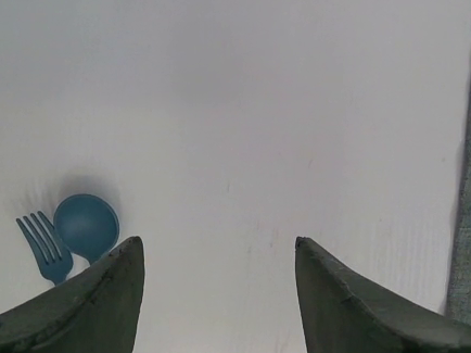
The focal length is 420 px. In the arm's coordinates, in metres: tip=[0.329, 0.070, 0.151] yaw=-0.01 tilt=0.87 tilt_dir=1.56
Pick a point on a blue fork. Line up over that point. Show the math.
Blue fork: at (53, 257)
Going straight down, the gripper lands at: (220, 223)
Gap right in the picture ~ -0.112 m
Gap up in the picture ~ -0.022 m
Picture right, in the arm's axes = (cos(yaw), sin(yaw)) = (cos(-0.01), sin(-0.01)) = (1.000, -0.010)
Picture up, in the arm's axes = (-sin(yaw), cos(yaw)) = (0.010, 1.000)
Move = gap right * picture right + gap up * picture up = -0.112 * (1.000, -0.010) + (-0.022) * (0.010, 1.000) = (-0.112, -0.021) m
Goal = tip + move = (0.329, 0.070) + (-0.112, -0.021) = (0.217, 0.049) m
Length of the move = sqrt((-0.112)**2 + (-0.021)**2) = 0.114 m
Lined up to begin with (within 0.02 m)? 0.114 >= 0.02, so no
